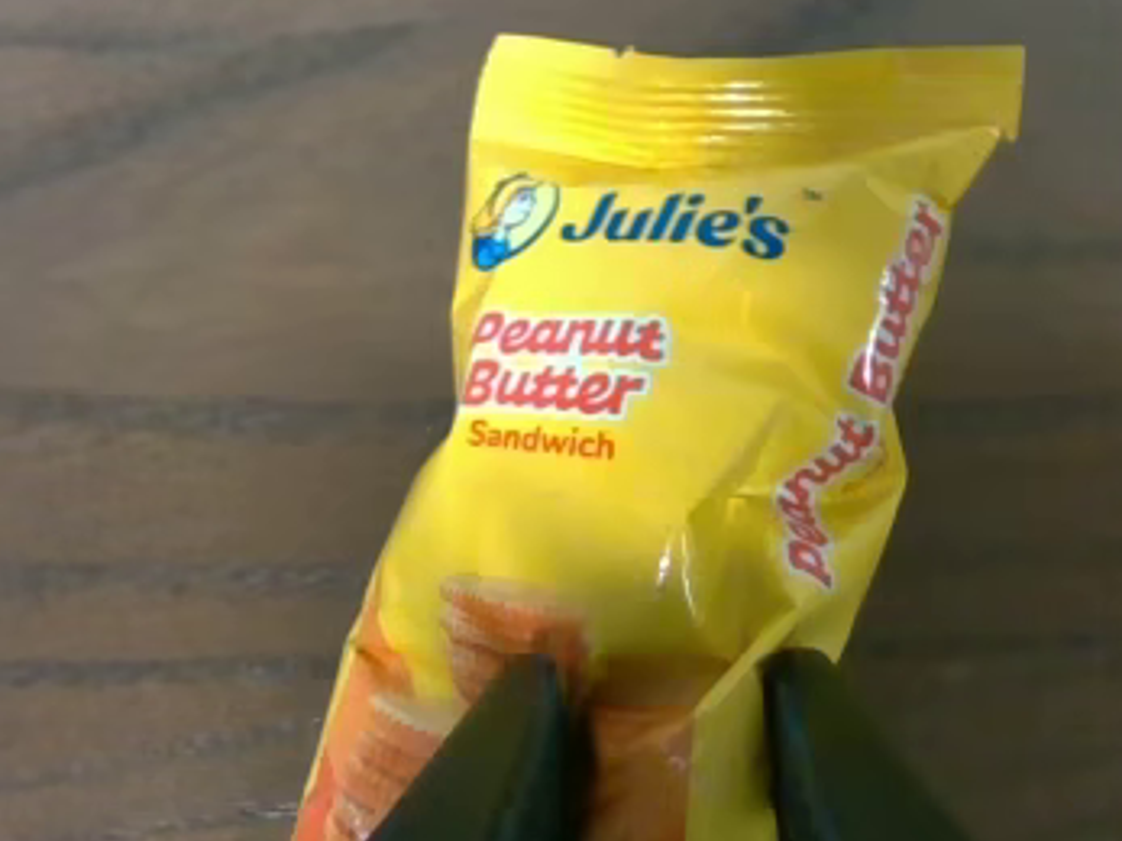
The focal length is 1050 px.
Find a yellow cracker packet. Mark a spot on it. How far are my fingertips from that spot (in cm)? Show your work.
Where the fingertips would meet: pixel (648, 736), depth ~ 9.5 cm
Yellow cracker packet: pixel (648, 512), depth ~ 8.6 cm
Forward = object depth - fingertip depth = 8.6 - 9.5 = -0.9 cm
Right of the fingertips ~ 0.0 cm
Down from the fingertips ~ -2.2 cm
Total distance = sqrt(forward**2 + right**2 + down**2) = sqrt((-0.9)**2 + 0.0**2 + (-2.2)**2) = 2.4 cm
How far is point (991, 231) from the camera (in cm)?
13.8
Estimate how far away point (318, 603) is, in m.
0.123
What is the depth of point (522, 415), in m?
0.093
